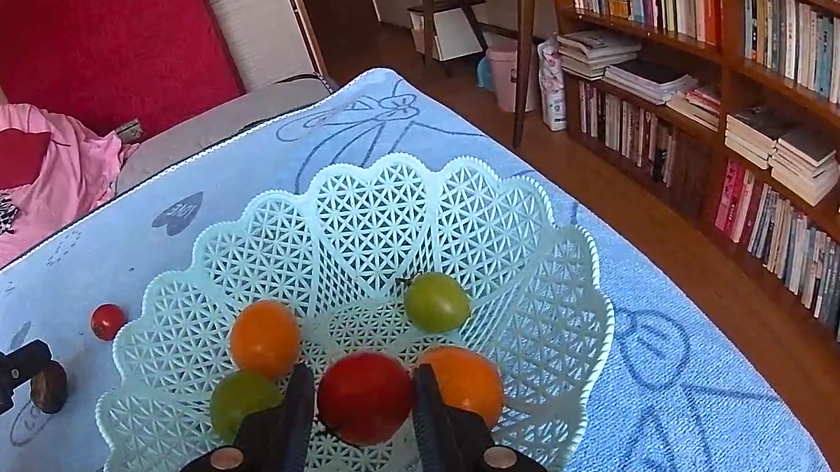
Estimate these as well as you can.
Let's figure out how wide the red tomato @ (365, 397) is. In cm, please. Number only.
2.6
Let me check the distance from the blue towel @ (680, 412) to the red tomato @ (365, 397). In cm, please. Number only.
13.9
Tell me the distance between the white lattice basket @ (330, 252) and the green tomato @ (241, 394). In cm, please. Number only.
10.4
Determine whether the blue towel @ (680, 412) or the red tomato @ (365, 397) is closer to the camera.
red tomato
